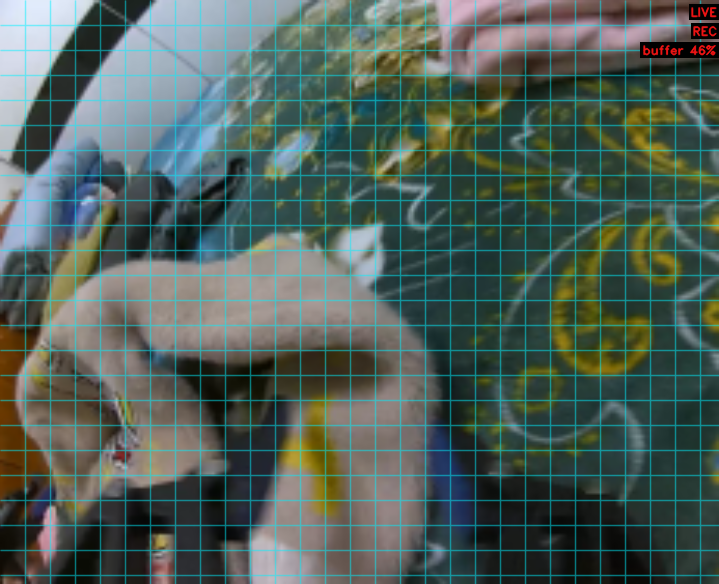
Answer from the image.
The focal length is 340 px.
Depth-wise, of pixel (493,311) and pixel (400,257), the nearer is pixel (493,311).
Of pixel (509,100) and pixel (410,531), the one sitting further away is pixel (509,100).
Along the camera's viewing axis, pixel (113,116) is 124 centimeters out.
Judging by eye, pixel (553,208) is 12 centimeters from the camera.
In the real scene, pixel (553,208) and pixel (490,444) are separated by 10 centimeters, point to point.
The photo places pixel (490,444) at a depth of 11 centimeters.
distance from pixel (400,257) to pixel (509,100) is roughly 12 centimeters
